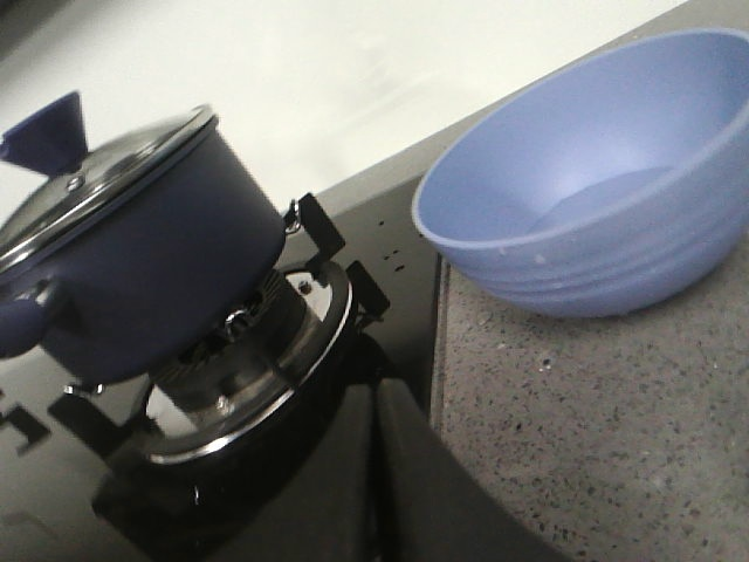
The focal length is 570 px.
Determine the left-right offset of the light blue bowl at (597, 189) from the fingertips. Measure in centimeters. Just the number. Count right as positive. 11.9
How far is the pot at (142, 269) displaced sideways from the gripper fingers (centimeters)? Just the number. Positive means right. -11.6
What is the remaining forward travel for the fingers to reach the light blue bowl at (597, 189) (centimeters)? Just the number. 20.4
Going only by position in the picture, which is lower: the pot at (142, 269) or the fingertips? the fingertips
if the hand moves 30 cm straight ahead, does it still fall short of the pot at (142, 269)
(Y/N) N
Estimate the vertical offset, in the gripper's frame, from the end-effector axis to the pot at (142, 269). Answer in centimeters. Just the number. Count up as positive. -3.0
